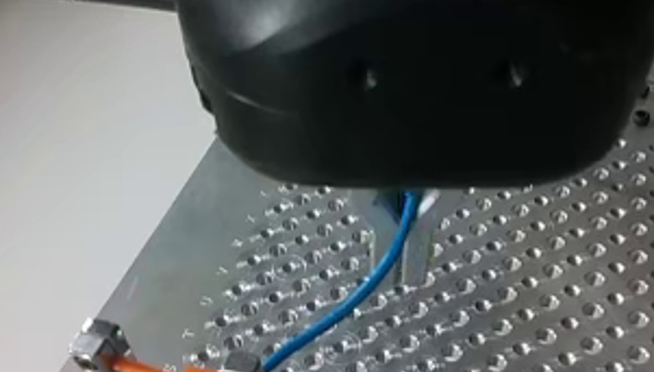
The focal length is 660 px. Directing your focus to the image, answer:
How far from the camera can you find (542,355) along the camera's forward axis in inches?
11.52

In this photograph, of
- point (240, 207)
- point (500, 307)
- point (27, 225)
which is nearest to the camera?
point (500, 307)

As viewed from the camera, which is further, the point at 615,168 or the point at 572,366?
the point at 615,168

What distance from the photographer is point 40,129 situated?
5.280 ft

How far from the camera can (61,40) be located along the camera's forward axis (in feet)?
6.153

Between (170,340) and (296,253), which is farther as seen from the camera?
(296,253)

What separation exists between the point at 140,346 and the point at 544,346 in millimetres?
189

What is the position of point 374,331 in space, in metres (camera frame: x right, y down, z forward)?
(0.023, 0.069, 0.310)

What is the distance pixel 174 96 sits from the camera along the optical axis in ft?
5.432

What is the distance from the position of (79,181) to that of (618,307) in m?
1.351

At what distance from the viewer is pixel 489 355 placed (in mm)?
295

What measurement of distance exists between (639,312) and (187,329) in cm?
21.7

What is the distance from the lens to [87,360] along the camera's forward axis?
11.3 centimetres

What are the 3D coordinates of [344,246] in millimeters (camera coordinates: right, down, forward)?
(9, 33, 351)

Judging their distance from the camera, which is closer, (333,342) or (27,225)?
(333,342)

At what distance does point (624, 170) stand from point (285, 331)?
0.217 m

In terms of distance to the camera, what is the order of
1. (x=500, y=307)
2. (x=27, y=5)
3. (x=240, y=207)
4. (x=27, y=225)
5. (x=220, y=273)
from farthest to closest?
(x=27, y=5)
(x=27, y=225)
(x=240, y=207)
(x=220, y=273)
(x=500, y=307)

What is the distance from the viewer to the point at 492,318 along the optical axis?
1.017 ft

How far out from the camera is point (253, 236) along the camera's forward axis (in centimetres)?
36.0

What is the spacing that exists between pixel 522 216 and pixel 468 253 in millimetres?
42

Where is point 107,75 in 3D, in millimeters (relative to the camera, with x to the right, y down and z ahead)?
(-561, -282, 1741)

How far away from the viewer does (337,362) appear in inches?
11.73

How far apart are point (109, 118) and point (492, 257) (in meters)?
1.428
